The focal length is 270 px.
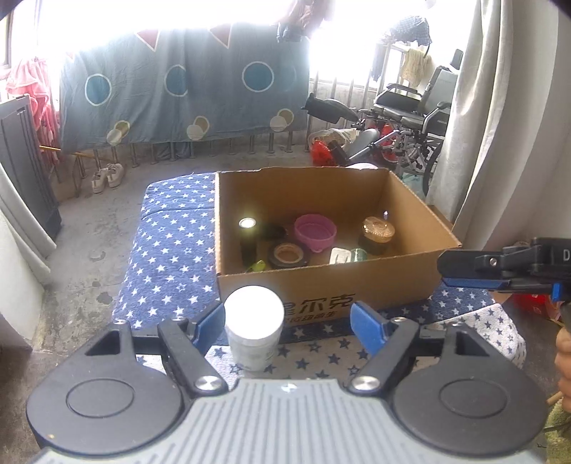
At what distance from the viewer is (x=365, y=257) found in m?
0.40

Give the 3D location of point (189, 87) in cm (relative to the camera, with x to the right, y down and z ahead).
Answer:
(-64.2, -101.9, 144.3)

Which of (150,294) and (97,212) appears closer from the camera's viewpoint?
(150,294)

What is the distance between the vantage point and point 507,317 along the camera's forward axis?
0.35m

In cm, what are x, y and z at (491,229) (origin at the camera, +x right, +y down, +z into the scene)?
(102.0, -7.2, 104.4)

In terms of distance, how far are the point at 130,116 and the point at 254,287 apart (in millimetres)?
1796

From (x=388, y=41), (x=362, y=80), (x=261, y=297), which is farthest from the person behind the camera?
(x=362, y=80)

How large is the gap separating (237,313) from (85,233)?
138.4cm

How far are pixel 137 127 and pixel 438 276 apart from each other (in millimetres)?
1884

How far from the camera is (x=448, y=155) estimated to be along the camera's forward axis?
1.13 m

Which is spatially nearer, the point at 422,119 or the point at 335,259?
the point at 335,259

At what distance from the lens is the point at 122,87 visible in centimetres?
126.5

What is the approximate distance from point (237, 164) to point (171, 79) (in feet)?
2.54

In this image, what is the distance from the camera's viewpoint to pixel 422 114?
5.251 ft

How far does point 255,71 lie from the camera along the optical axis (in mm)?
1505

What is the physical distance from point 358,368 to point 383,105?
5.666ft

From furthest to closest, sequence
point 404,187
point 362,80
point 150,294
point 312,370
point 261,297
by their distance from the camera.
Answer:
1. point 362,80
2. point 404,187
3. point 150,294
4. point 312,370
5. point 261,297

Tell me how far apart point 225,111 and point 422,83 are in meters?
1.66

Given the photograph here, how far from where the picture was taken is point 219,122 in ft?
5.49

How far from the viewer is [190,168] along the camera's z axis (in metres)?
1.71

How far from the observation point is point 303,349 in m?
0.31

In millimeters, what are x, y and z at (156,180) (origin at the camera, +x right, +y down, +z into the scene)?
(-861, -417, 1569)

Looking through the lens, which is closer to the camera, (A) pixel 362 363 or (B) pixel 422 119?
(A) pixel 362 363
